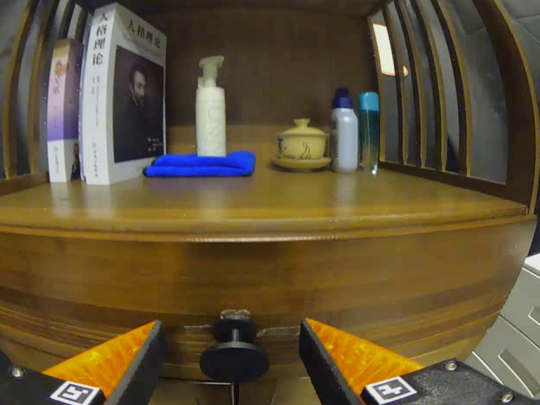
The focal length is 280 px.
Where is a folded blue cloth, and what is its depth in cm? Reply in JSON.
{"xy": [202, 164], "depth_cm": 33.3}
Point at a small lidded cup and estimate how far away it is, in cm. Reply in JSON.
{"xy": [302, 142], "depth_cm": 35.0}
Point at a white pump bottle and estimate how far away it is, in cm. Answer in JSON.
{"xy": [210, 107], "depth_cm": 36.1}
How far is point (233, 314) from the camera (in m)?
0.152
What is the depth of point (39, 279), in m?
0.157
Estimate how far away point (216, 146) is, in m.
0.373
